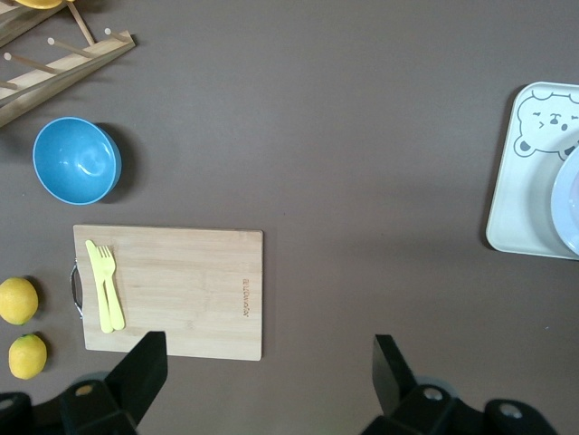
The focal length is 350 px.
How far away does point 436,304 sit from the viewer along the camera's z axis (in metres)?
0.610

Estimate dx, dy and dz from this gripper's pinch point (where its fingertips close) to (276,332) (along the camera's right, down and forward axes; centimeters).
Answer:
(-1.9, 13.8, 47.0)

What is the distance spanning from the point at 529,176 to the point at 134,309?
0.708m

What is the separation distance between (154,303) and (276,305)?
218mm

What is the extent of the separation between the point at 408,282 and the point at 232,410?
411mm

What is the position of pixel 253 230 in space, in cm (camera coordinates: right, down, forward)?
(-6.5, 1.6, 59.7)

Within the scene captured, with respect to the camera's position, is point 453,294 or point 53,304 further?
point 53,304

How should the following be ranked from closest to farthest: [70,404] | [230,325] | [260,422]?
1. [70,404]
2. [230,325]
3. [260,422]

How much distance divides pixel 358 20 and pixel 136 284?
0.569 m

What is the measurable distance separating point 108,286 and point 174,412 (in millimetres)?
280

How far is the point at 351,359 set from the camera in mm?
637

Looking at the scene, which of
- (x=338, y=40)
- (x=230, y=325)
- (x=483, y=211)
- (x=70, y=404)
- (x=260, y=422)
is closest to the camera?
(x=70, y=404)

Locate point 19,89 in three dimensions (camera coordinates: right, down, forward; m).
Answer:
(-0.411, -0.199, 0.524)

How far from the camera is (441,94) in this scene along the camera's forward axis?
0.546m

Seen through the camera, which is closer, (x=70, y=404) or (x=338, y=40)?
(x=70, y=404)

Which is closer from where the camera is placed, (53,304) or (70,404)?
(70,404)

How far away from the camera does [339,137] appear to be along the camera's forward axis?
56.6cm

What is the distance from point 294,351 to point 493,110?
1.722 ft

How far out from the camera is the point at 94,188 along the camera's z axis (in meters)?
0.577

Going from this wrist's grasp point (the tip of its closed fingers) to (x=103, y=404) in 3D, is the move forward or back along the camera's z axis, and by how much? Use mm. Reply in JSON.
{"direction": "back", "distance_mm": 67}

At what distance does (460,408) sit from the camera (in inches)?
4.03

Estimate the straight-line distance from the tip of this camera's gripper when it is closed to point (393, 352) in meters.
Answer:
0.060

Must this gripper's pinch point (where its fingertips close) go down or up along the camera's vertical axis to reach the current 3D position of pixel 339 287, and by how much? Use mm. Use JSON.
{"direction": "down", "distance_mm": 53}

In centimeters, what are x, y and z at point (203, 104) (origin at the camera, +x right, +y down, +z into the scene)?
(-14.4, -18.9, 56.6)

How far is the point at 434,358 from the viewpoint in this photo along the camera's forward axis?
62.8cm

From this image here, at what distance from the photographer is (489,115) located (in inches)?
21.59

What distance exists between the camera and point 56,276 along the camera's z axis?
24.97 inches
